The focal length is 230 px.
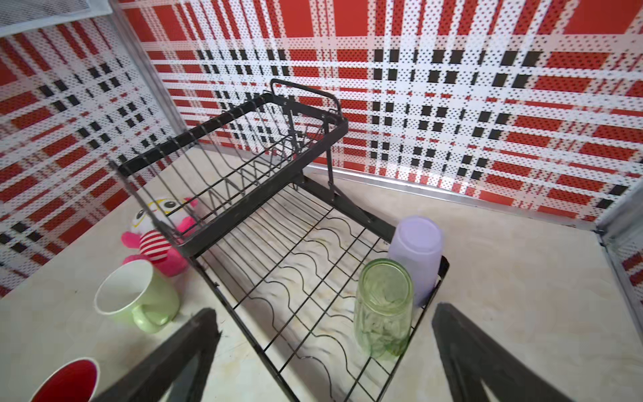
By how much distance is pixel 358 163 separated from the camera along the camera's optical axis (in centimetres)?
66.7

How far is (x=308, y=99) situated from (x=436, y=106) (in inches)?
11.97

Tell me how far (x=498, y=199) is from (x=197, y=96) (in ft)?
2.944

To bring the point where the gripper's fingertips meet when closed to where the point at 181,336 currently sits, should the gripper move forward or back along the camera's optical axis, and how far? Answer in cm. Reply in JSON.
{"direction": "back", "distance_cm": 2.3}

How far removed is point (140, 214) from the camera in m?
0.493

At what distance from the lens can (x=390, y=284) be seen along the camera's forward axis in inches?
10.09

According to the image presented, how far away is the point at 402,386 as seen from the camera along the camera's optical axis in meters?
0.318

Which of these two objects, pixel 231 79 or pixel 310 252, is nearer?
pixel 310 252

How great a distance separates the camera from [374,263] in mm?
274

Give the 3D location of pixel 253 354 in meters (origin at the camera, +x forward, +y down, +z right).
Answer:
(0.363, 0.236, -0.113)

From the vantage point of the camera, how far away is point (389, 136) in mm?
569

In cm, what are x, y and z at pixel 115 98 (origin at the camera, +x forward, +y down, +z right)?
(64.7, -26.5, -60.0)

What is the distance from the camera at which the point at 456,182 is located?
57.1 centimetres

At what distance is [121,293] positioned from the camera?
1.219 feet

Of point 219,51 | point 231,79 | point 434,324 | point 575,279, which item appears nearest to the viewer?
point 434,324

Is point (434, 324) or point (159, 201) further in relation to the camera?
point (159, 201)

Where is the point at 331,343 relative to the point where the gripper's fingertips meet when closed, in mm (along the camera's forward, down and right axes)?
(260, 165, 12)

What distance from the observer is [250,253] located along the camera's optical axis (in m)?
0.477

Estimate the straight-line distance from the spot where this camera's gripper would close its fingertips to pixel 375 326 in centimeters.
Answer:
20.5

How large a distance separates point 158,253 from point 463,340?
1.737 feet

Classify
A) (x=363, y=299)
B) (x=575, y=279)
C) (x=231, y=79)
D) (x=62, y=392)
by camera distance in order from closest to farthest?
(x=363, y=299), (x=62, y=392), (x=575, y=279), (x=231, y=79)

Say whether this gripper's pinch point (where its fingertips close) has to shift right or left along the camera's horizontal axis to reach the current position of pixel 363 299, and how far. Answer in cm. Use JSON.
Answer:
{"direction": "right", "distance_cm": 4.4}

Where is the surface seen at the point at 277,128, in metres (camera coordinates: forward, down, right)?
(0.690, -0.198, -0.141)

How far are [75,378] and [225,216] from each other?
337 mm

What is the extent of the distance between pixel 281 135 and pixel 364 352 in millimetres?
578

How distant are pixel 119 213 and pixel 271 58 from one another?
0.571 m
